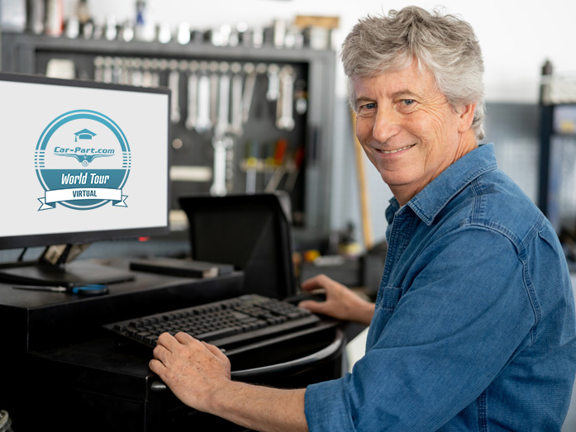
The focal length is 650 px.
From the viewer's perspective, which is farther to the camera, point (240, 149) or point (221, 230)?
point (240, 149)

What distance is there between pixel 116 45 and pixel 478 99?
271cm

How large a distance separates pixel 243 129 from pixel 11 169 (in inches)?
103

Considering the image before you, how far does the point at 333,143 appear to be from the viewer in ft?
11.7

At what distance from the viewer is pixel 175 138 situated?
371cm

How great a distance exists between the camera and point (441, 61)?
104cm

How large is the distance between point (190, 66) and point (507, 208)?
9.69 ft

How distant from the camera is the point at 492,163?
1088 millimetres

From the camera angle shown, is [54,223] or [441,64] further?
[54,223]

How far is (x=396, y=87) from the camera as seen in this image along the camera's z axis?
1057 millimetres

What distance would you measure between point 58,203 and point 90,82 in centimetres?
25

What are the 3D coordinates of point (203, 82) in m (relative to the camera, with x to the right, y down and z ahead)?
(-0.47, -0.74, 3.63)

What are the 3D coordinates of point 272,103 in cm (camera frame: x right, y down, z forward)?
(-9, -64, 374)

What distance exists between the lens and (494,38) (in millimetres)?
3698

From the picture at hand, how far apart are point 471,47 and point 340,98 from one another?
8.62ft

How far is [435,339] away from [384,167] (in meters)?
0.39

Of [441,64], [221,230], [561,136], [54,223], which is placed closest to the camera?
[441,64]

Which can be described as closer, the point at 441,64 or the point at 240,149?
the point at 441,64

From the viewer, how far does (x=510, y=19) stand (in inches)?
146

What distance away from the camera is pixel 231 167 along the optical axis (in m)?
3.72

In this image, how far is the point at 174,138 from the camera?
372 cm

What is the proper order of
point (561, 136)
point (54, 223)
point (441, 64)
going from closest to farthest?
1. point (441, 64)
2. point (54, 223)
3. point (561, 136)

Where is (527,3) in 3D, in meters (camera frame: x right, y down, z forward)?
(1.36, -1.20, 3.69)
